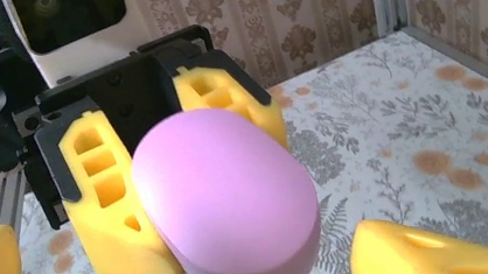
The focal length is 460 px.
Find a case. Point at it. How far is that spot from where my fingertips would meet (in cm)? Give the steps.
Where the fingertips would meet: at (185, 244), depth ≈ 9.3 cm
Case: at (229, 199), depth ≈ 11.7 cm
Forward = object depth − fingertip depth = 11.7 − 9.3 = 2.4 cm
Right of the fingertips ≈ 1.2 cm
Down from the fingertips ≈ -0.2 cm
Straight-line distance = √(forward² + right² + down²) = √(2.4² + 1.2² + (-0.2)²) = 2.7 cm
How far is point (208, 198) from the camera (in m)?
0.118
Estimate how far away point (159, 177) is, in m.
0.126
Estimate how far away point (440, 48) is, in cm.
71.6
